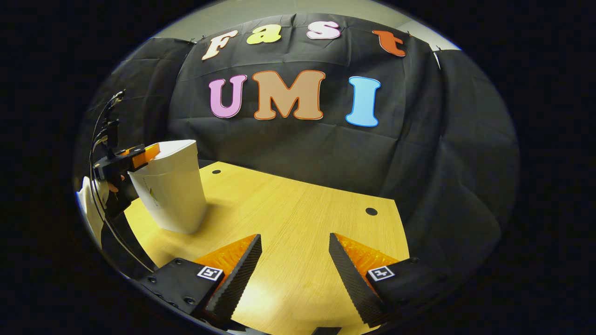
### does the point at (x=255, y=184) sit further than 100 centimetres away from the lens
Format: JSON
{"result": false}

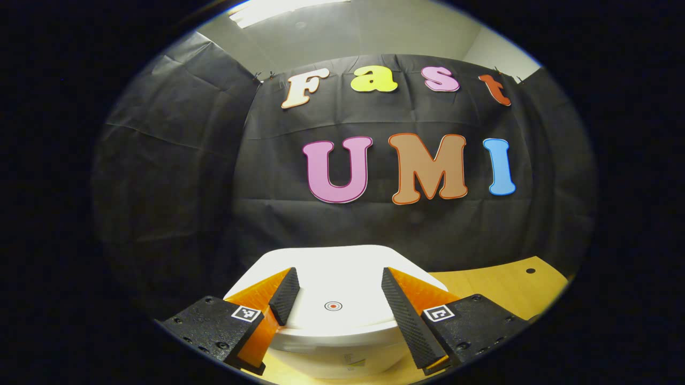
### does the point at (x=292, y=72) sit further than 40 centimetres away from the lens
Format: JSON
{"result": true}

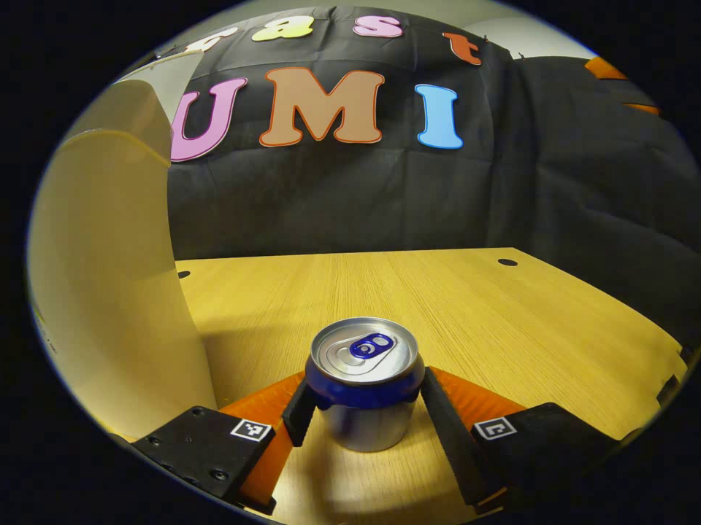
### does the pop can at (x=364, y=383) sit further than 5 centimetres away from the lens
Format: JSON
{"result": true}

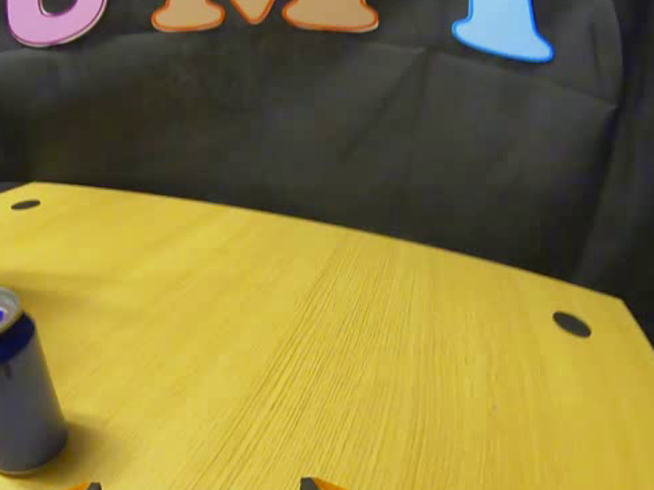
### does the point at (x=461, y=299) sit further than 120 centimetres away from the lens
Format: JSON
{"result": false}

